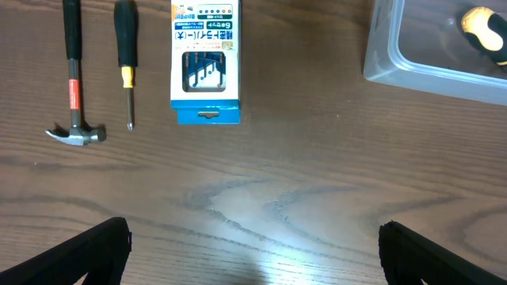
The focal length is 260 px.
[request] Work out the camera-relative left/right, up/down and forward/back move that takes the blue-and-white box at <204, 63> to the spot where the slim screwdriver at <125, 55> is. [cm] A rough figure will do.
[reply] 9cm left, 1cm up, 1cm forward.
[request] Find the hammer at <74, 79> in the image. Is the blue-and-white box at <204, 63> to the right or left of it?
[reply] Right.
